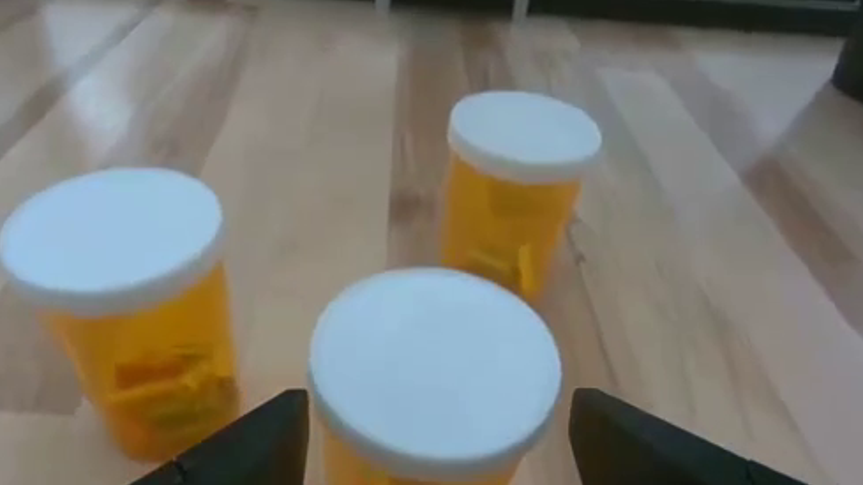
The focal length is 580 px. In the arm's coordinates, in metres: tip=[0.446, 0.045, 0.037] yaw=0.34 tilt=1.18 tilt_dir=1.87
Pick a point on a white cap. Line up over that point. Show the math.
White cap: pixel (433, 350)
Going straight down, the gripper lands at: (442, 409)
Gap right in the picture: about -0.003 m
Gap up in the picture: about 0.002 m
Picture right, in the arm's axes = (cos(yaw), sin(yaw)) = (cos(0.34), sin(0.34)) = (0.943, 0.333)
Picture up, in the arm's axes = (-sin(yaw), cos(yaw)) = (-0.333, 0.943)
Move = gap right * picture right + gap up * picture up = -0.003 * (0.943, 0.333) + 0.002 * (-0.333, 0.943) = (-0.003, 0.001) m
Target = tip + move = (0.446, 0.045) + (-0.003, 0.001) = (0.443, 0.046) m
Distance to move = sqrt((-0.003)^2 + 0.001^2) = 0.003 m
Lined up to begin with (within 0.02 m)? 0.003 < 0.02, so yes
